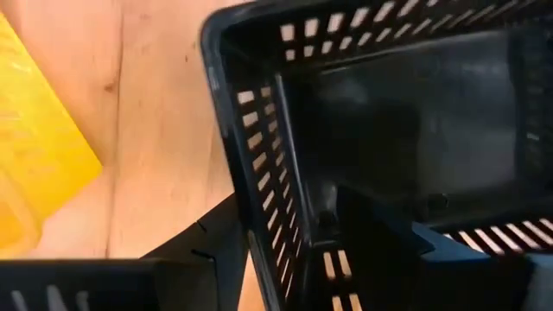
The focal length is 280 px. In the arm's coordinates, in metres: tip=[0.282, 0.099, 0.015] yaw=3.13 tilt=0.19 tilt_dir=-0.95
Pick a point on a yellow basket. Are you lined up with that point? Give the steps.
Yellow basket: pixel (48, 161)
Where the gripper would land: (306, 184)
Gap right in the picture ≈ -0.103 m
Gap up in the picture ≈ 0.015 m
Picture right, in the arm's axes = (cos(yaw), sin(yaw)) = (cos(3.13), sin(3.13)) = (-1.000, 0.012)
Picture up, in the arm's axes = (-sin(yaw), cos(yaw)) = (-0.012, -1.000)
Move = gap right · picture right + gap up · picture up = -0.103 · (-1.000, 0.012) + 0.015 · (-0.012, -1.000) = (0.103, -0.016) m
Target = tip + move = (0.282, 0.099) + (0.103, -0.016) = (0.385, 0.083) m
Distance to move = √(0.103² + (-0.016)²) = 0.104 m
Lined up (within 0.02 m)? 0.104 ≥ 0.02, so no
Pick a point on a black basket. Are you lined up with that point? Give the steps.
Black basket: pixel (383, 95)
Where the gripper would land: (306, 184)
Gap right in the picture ≈ 0.033 m
Gap up in the picture ≈ 0.041 m
Picture right, in the arm's axes = (cos(yaw), sin(yaw)) = (cos(3.13), sin(3.13)) = (-1.000, 0.012)
Picture up, in the arm's axes = (-sin(yaw), cos(yaw)) = (-0.012, -1.000)
Move = gap right · picture right + gap up · picture up = 0.033 · (-1.000, 0.012) + 0.041 · (-0.012, -1.000) = (-0.033, -0.041) m
Target = tip + move = (0.282, 0.099) + (-0.033, -0.041) = (0.249, 0.058) m
Distance to move = √((-0.033)² + (-0.041)²) = 0.053 m
Lined up (within 0.02 m)? 0.053 ≥ 0.02, so no
